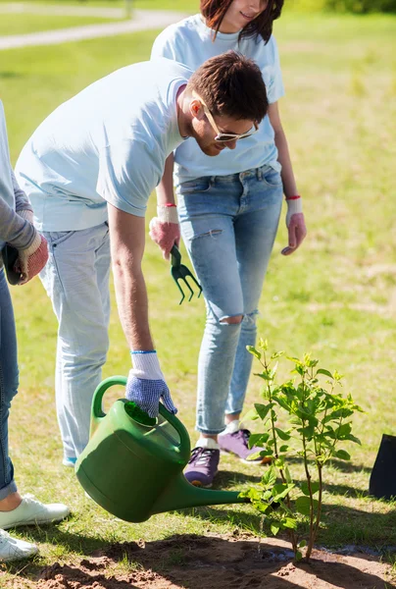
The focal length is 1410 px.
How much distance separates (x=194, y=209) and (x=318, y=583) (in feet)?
5.75

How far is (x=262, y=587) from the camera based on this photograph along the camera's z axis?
4646 millimetres

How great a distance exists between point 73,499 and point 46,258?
1429mm

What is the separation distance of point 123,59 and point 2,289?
92.2ft

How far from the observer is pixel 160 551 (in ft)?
16.8

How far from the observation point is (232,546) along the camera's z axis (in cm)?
518

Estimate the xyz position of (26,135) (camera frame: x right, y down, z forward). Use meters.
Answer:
(-2.36, -2.19, 19.56)

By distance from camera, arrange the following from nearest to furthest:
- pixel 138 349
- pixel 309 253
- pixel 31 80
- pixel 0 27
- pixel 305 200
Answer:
pixel 138 349
pixel 309 253
pixel 305 200
pixel 31 80
pixel 0 27

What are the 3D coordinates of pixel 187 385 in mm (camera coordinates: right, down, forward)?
(-58, 511, 7970)

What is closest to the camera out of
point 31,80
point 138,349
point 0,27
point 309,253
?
point 138,349

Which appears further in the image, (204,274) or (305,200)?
(305,200)

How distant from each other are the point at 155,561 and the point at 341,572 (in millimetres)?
662

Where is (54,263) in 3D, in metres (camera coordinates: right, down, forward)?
(-0.54, -0.12, 5.36)

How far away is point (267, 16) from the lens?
5.71 meters

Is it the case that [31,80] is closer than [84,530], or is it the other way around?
[84,530]

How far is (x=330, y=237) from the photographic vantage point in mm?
12280

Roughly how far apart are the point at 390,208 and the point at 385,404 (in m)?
6.10

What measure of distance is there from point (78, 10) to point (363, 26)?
15.6 meters

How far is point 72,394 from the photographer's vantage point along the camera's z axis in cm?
579

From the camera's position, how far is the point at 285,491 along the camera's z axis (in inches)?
171

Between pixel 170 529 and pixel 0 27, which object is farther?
pixel 0 27

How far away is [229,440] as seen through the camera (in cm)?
650

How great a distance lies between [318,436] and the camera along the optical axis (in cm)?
442
